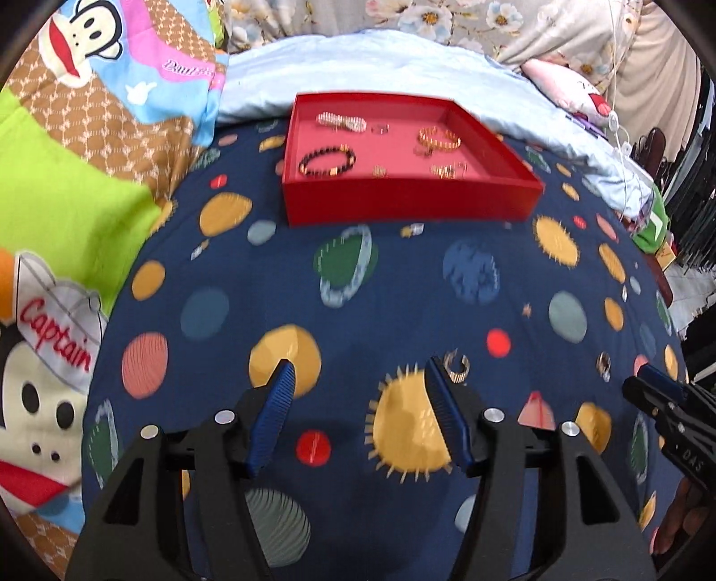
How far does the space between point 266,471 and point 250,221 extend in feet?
0.641

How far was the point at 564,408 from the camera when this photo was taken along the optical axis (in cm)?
14.5

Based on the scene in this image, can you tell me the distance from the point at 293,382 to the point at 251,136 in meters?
0.358

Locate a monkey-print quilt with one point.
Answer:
(80, 148)

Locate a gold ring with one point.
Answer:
(456,364)

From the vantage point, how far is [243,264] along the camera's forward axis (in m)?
0.198

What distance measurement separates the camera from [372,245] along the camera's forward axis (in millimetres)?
209

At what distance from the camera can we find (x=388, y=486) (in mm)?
122

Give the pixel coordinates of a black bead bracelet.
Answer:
(326, 161)

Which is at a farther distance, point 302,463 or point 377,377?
point 377,377

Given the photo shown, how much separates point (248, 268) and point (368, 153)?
0.200 metres

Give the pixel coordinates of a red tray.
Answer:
(402, 199)

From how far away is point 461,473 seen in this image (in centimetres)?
12.5

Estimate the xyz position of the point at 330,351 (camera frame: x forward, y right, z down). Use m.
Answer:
(0.165, -0.017, 0.038)

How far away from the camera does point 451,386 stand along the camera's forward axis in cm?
9.2

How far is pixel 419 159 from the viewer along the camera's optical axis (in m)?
0.295

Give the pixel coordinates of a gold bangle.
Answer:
(439, 137)

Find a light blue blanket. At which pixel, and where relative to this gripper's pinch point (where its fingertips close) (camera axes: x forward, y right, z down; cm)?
(381, 62), offset (38.7, 5.9, -61.2)

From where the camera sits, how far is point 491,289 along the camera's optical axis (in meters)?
0.197

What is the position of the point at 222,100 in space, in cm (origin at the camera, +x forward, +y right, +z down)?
(32.4, -21.8, -30.4)

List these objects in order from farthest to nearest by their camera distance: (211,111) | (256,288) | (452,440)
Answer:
(211,111)
(256,288)
(452,440)

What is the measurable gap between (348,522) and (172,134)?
42.7 cm

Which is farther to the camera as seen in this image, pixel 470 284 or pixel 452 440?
pixel 470 284
